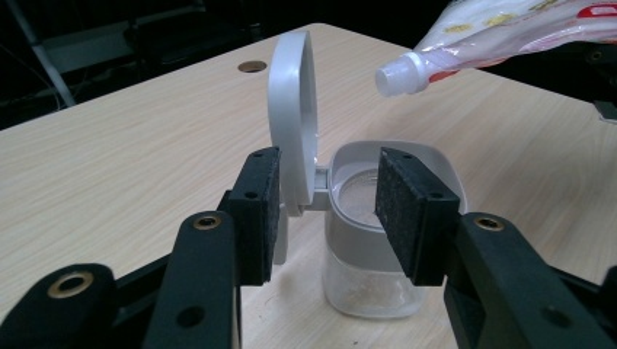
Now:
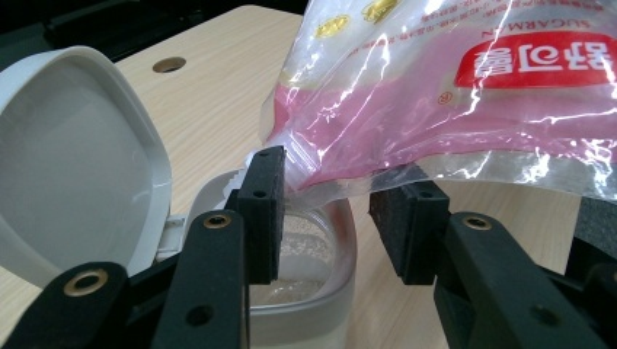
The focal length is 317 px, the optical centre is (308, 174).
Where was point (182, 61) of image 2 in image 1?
[263, 65]
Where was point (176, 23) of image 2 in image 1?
[240, 34]
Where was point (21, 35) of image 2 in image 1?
[103, 32]
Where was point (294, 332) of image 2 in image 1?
hidden
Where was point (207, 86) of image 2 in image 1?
hidden
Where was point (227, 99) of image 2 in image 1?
hidden
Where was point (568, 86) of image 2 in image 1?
out of view
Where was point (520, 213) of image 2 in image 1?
[576, 225]
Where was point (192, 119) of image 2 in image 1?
hidden
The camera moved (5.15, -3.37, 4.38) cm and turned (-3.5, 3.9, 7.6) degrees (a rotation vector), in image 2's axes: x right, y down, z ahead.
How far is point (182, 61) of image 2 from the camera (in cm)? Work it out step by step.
Same point in image 1: (263, 65)
Lens distortion: small
Corrected for the turn = (263, 65) rotated by (3.5, -3.9, -7.6) degrees = (224, 50)
Parallax in x = 224 - 182 = 42 px
Pixels from centre = 224 - 308 = -84 px
Depth = (focal length * move right - pixels from centre * move ahead) / parallax = (317 * 5.15 - (-84) * 4.38) / 42 = (1632.55 - (-367.92)) / 42 = 2000.47 / 42 = 47.6 cm
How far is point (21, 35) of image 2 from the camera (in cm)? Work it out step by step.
Same point in image 1: (103, 32)
Lens distortion: small
Corrected for the turn = (103, 32) rotated by (3.5, -3.9, -7.6) degrees = (44, 33)
Parallax in x = 44 - 21 = 23 px
Pixels from centre = 44 - 308 = -264 px
Depth = (focal length * move right - pixels from centre * move ahead) / parallax = (317 * 5.15 - (-264) * 4.38) / 23 = (1632.55 - (-1156.32)) / 23 = 2788.87 / 23 = 121.3 cm
